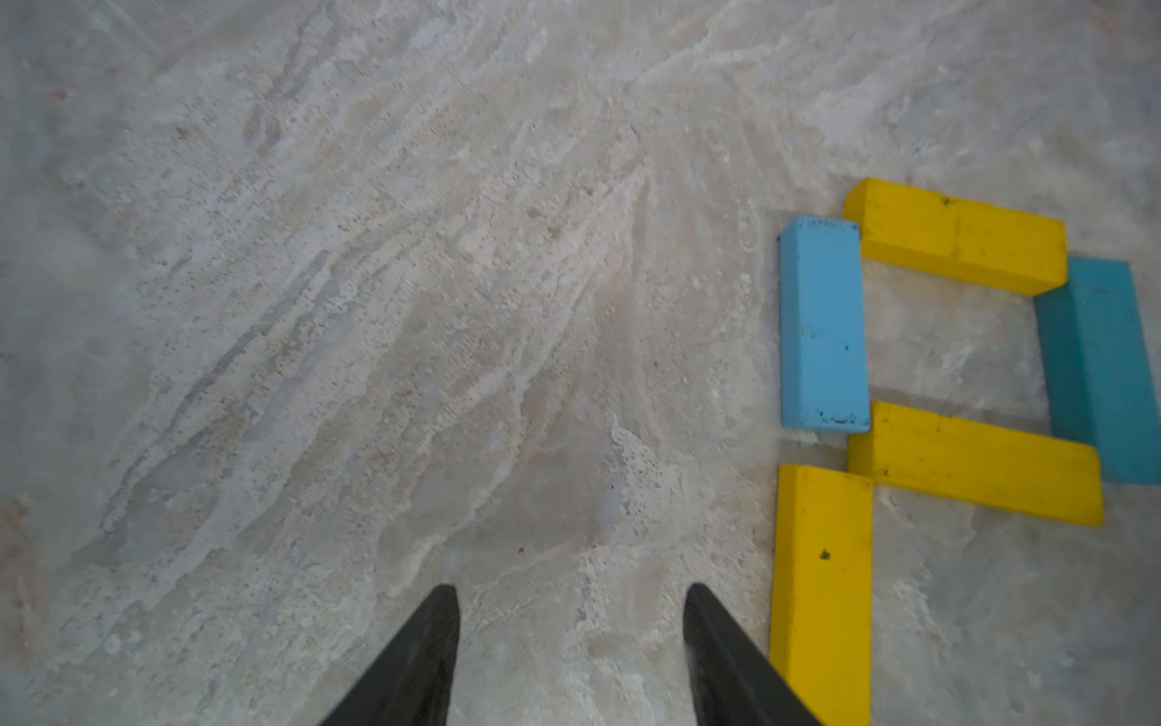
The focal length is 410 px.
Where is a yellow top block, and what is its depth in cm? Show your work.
Location: (925, 452)
Edges: (971, 501), (987, 424)
Apparent span = √((987 − 971)² + (501 − 424)²) = 79 px
Real span ≈ 3.0 cm
Depth = focal length × real span / apparent span = 410 × 3.0 / 79 = 15.6 cm
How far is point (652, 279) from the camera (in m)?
0.187
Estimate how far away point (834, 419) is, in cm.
16.2
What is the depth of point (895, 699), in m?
0.156
